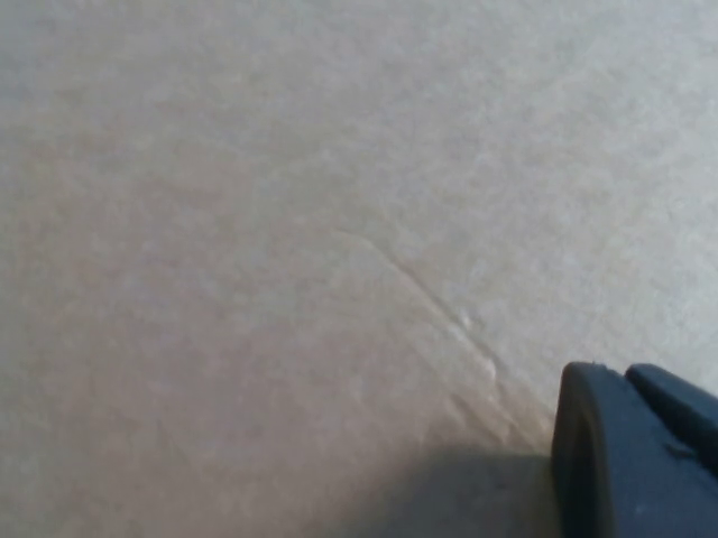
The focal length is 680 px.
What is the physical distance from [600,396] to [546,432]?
4.1 cm

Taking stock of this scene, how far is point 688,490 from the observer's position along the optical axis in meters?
0.073

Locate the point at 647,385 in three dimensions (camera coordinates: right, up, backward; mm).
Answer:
(44, -17, -105)

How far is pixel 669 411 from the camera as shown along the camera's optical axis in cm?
9.6

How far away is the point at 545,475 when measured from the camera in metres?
0.133

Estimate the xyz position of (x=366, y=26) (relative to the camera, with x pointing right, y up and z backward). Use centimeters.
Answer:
(0.2, 7.3, -20.1)

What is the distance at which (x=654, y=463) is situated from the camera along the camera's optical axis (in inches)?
3.15

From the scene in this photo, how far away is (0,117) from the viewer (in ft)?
0.545

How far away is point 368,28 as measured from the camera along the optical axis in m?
0.200

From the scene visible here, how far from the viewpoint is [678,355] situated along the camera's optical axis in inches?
5.94

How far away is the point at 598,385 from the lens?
0.104 metres

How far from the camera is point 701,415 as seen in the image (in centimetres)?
9.4

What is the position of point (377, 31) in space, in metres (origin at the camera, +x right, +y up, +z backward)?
(0.005, 0.071, -0.200)
